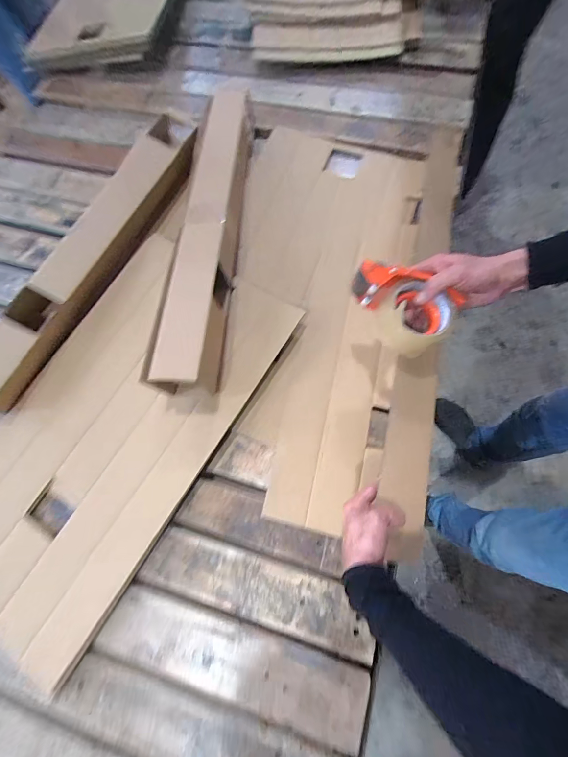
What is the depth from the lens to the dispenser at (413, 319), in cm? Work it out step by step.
Edge pixels: (355, 272), (445, 333)
Real size parallel to the image plane ≈ 14.9 cm
Size in pixels = √((445 - 355)² + (333 - 272)²) = 109 px
Focal length ≈ 330 px
Depth = focal length × real size / size in pixels = 330 × 14.9 / 109 = 45.1 cm
